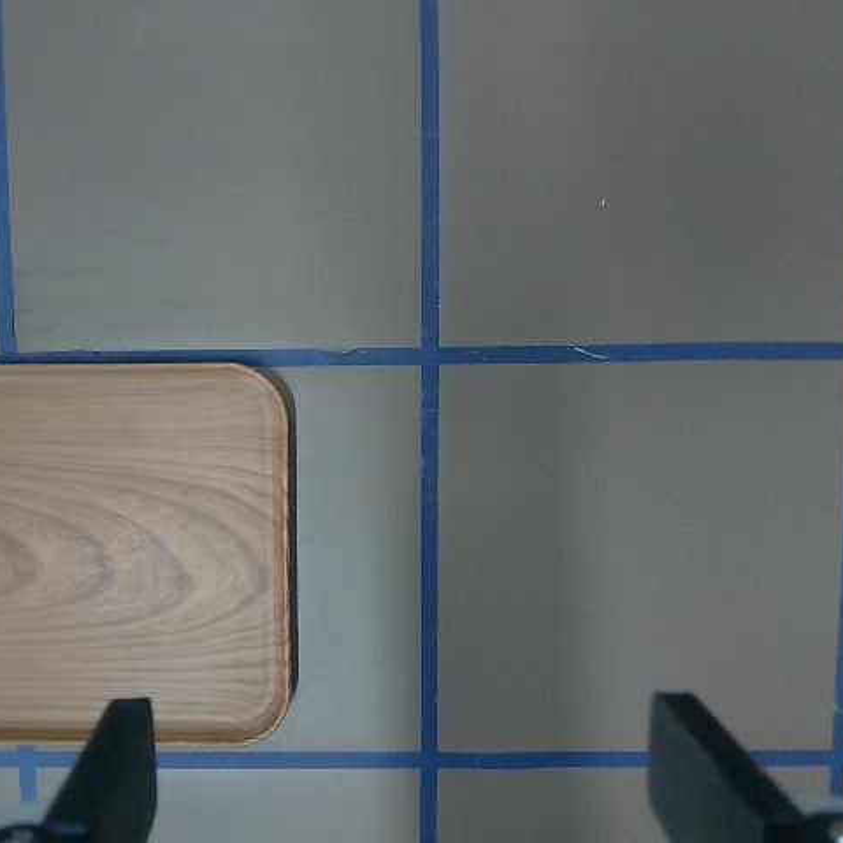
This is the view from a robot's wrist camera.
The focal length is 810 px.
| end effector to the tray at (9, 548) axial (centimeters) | 32 |
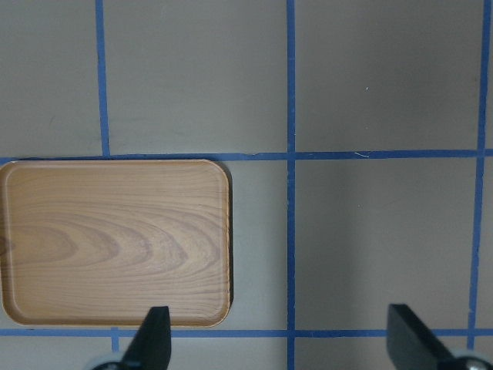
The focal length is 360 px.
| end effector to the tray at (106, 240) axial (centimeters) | 32 |
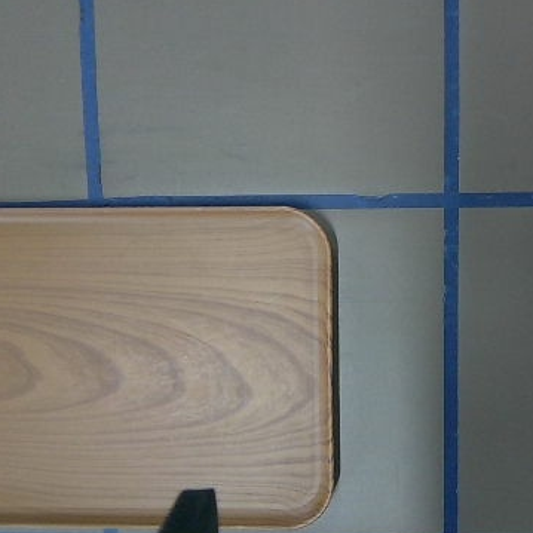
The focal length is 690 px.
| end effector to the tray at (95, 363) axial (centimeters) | 32 |
